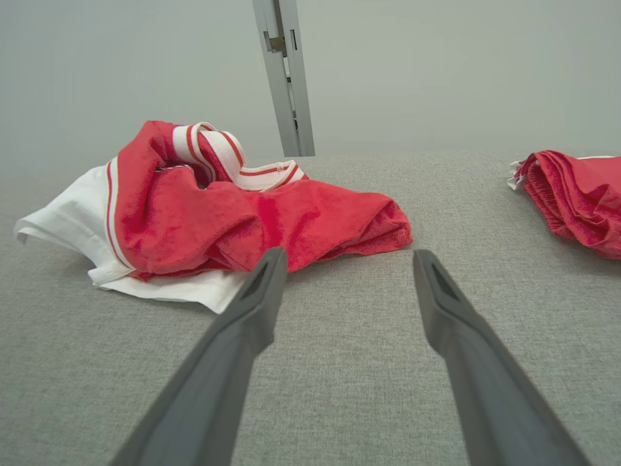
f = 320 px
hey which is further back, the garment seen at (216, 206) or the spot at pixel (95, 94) spot at pixel (95, 94)
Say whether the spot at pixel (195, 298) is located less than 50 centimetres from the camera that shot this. Yes.
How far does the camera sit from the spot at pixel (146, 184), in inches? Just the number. 9.4
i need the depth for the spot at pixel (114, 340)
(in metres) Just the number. 0.222
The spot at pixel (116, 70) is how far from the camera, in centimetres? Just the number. 71.1
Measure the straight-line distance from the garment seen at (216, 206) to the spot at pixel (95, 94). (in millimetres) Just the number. 751
